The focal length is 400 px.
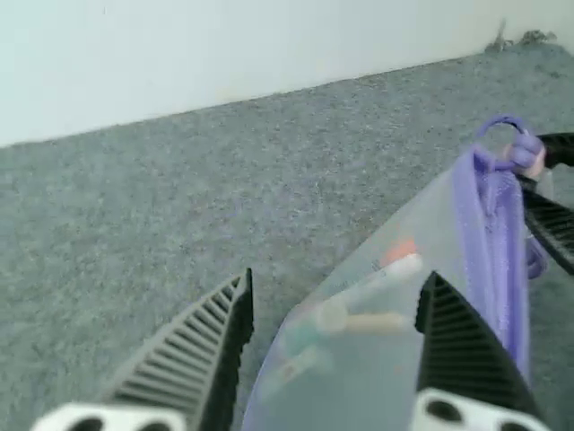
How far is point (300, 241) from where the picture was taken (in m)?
0.400

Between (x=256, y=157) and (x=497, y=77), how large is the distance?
0.414 meters

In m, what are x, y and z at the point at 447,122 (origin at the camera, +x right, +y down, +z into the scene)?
(0.215, -0.123, 0.542)

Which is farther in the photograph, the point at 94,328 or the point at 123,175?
the point at 123,175

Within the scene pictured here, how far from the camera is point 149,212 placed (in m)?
0.415

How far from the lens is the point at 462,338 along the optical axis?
0.096 meters

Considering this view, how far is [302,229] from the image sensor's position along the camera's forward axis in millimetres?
410

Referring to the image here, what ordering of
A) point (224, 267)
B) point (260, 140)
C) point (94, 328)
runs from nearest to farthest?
point (94, 328)
point (224, 267)
point (260, 140)

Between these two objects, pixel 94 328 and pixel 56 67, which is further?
pixel 56 67

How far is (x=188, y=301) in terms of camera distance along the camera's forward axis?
0.350m

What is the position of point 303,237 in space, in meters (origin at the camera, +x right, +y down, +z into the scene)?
(0.018, 0.023, 0.403)

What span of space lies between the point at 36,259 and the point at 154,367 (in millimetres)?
346

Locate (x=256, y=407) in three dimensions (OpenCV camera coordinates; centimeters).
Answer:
(-2.1, 14.0, 29.6)

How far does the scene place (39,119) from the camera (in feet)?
1.514

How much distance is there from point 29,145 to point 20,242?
147 mm

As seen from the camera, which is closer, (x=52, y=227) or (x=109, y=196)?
(x=52, y=227)

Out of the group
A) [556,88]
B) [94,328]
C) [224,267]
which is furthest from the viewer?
[556,88]

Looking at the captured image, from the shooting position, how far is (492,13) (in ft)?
2.076

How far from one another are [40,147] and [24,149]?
0.056 feet

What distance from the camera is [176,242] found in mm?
391

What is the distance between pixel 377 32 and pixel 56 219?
0.470m

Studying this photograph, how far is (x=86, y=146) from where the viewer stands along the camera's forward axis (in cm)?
47.4

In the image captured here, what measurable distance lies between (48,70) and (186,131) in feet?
0.508
